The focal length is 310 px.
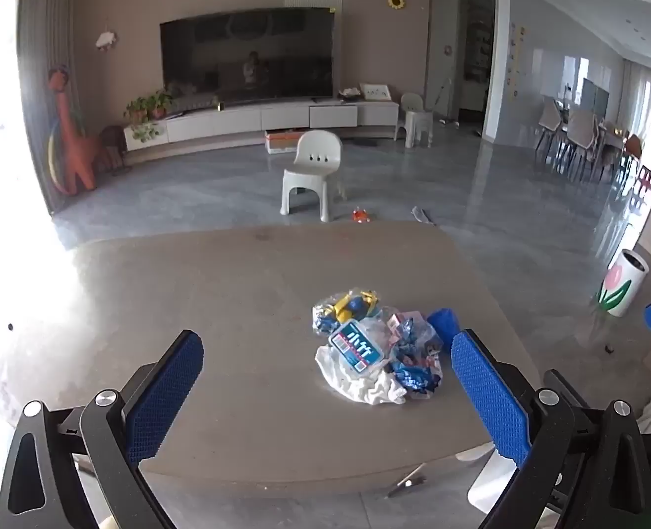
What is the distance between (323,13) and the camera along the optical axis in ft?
6.666

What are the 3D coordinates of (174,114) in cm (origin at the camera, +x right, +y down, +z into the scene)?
(-137.4, -134.4, 227.8)

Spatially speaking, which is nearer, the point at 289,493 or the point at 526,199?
the point at 289,493

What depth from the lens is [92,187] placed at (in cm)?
210.3

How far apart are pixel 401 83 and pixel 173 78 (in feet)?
7.394

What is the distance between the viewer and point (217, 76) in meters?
2.197

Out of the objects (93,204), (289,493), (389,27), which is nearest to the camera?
(289,493)

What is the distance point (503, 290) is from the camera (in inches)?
48.69

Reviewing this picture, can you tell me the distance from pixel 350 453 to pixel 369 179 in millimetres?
1998

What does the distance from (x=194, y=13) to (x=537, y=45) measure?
4060mm

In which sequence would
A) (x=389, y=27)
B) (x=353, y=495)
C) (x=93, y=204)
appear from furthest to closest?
(x=389, y=27)
(x=93, y=204)
(x=353, y=495)

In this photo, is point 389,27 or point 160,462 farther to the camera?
point 389,27

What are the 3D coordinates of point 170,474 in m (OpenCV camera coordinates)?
(-0.225, 0.310, 0.325)

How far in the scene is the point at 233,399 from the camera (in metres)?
0.444

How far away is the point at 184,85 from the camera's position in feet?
7.096

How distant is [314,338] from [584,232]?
2.311 meters

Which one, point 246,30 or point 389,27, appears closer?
point 246,30

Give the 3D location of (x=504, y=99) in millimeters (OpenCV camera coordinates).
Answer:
(2284, -2072, 2961)

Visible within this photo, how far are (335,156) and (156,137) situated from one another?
1785 mm

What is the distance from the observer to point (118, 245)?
76.6 cm

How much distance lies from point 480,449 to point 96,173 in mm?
3429

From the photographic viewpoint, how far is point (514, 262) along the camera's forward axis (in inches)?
55.23

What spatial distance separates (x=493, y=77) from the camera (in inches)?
115.55
